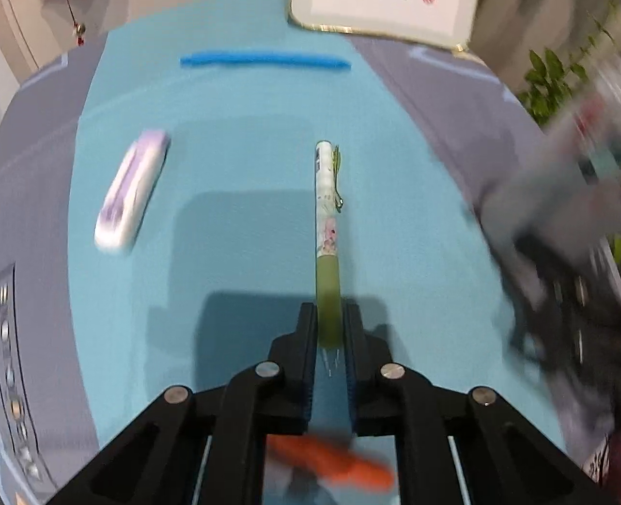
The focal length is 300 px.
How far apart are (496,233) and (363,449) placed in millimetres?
143

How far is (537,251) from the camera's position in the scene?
0.118 meters

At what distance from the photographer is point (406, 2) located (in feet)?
0.662

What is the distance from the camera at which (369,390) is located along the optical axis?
75mm

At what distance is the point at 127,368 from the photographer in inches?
4.86

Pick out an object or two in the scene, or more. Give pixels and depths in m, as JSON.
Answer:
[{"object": "teal mat", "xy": [236, 237], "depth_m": 0.153}, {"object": "orange utility knife", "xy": [333, 460], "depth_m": 0.111}, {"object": "blue pen", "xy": [265, 61], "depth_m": 0.200}]

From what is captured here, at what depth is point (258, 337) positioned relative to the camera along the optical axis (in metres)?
0.135

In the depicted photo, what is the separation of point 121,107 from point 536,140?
36.4 cm

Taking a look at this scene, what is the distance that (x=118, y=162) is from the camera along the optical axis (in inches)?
6.51

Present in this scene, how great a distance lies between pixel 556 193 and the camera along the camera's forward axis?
4.05 inches

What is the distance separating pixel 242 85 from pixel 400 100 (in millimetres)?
122

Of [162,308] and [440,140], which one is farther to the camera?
[440,140]

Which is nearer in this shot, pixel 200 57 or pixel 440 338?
pixel 440 338

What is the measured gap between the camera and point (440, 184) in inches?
6.80

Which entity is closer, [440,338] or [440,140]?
[440,338]

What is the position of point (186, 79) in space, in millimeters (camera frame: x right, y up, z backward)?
(-103, 136, -195)

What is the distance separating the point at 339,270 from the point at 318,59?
0.557 ft

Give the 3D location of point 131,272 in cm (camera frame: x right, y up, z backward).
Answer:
(-9.9, -1.2, -14.2)
